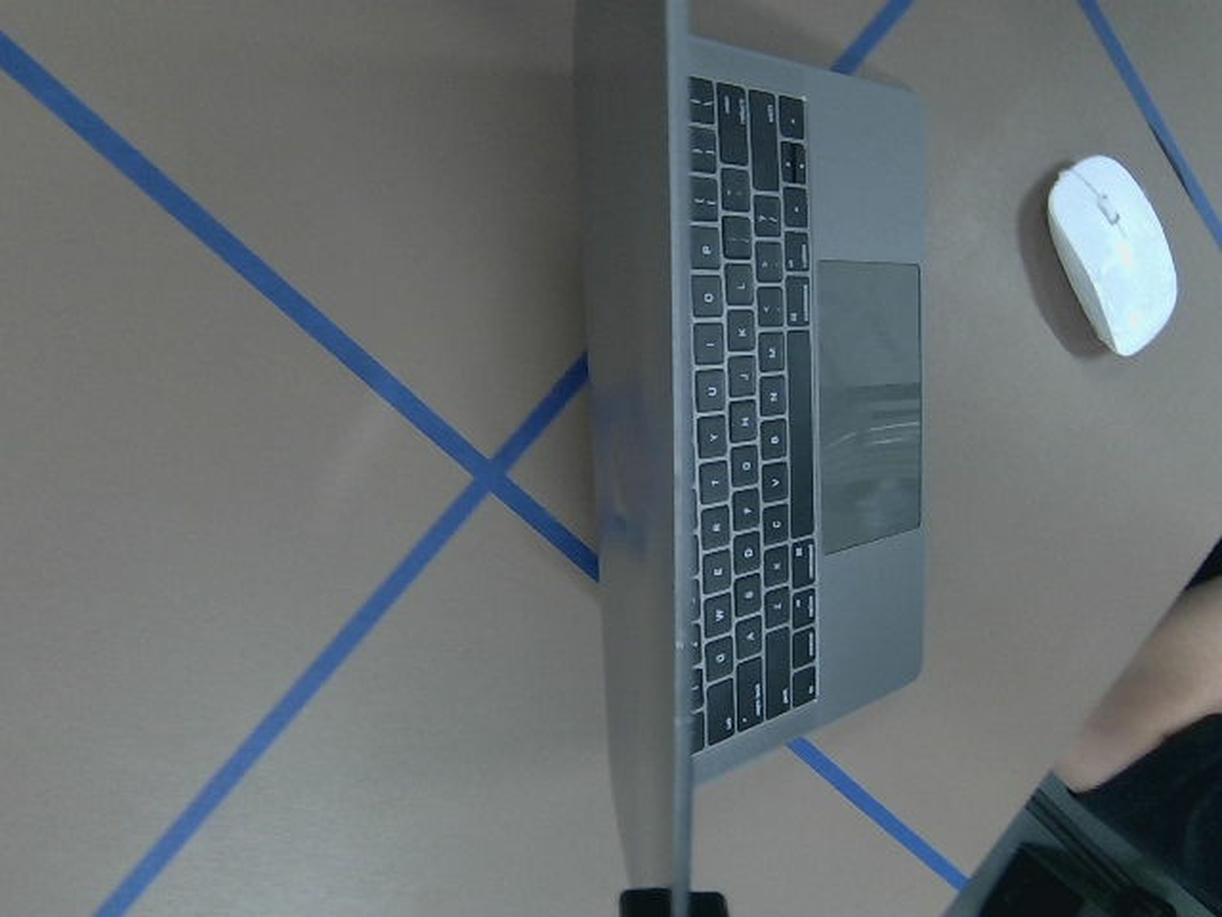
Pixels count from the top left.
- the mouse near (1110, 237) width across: 6 cm
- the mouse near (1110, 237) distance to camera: 48 cm
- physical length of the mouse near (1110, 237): 11 cm
